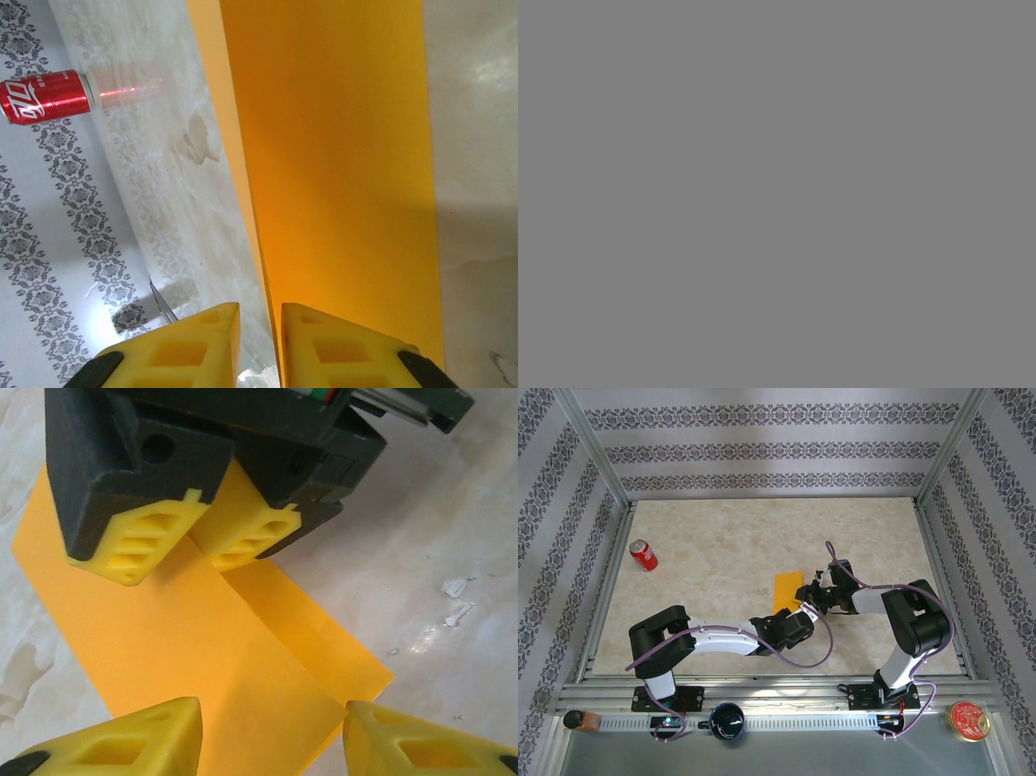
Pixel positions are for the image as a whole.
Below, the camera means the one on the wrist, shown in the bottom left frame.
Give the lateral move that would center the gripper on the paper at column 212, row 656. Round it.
Left: 2 cm
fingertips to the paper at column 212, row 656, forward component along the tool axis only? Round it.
2 cm
